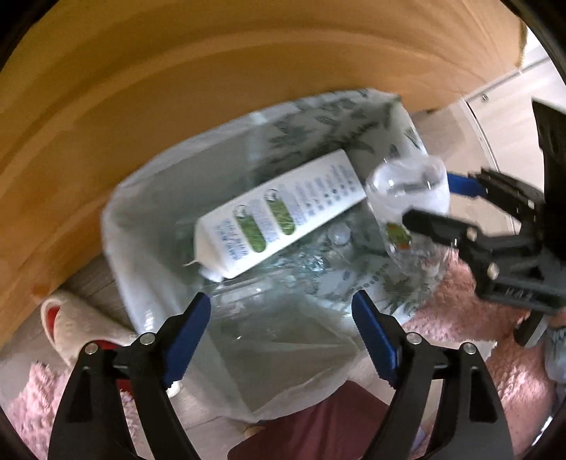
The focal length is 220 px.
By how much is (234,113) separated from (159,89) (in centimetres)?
5.6

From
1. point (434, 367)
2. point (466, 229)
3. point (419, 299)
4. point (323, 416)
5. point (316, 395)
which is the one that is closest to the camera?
point (434, 367)

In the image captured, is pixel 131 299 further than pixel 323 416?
No

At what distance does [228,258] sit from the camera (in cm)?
20.8

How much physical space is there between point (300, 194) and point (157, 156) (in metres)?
0.154

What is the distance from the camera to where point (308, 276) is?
26.6cm

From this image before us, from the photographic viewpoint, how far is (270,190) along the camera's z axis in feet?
0.729

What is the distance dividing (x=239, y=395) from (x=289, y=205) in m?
0.181

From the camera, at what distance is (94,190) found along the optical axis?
97mm

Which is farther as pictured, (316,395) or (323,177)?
(323,177)

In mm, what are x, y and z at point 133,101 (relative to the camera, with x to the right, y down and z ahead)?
(-67, -63, 70)

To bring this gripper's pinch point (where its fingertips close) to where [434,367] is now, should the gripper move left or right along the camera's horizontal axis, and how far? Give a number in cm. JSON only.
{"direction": "right", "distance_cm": 5.8}

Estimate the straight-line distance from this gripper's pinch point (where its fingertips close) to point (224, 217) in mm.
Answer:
109

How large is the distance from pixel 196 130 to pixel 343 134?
0.162 m

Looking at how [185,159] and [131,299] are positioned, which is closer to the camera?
[131,299]

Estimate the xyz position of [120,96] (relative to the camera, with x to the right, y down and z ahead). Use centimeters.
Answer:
(-6.9, -6.2, 6.1)

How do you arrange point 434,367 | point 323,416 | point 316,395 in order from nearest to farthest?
point 434,367, point 316,395, point 323,416

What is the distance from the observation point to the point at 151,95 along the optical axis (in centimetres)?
7.4

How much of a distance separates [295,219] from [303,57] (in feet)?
0.513

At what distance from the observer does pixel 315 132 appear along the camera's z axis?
182 mm

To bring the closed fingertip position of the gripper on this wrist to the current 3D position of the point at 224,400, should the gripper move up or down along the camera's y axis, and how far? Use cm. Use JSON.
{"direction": "down", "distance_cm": 7.0}

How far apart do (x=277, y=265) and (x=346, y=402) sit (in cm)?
20.7

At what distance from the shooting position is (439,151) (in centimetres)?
46.9

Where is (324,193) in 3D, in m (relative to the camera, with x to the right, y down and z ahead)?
(0.051, -0.049, 0.236)

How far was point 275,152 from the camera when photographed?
183 millimetres

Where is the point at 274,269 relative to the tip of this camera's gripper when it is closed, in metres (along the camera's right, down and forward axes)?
(-0.005, 0.003, 0.127)

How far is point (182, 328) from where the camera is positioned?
0.274ft
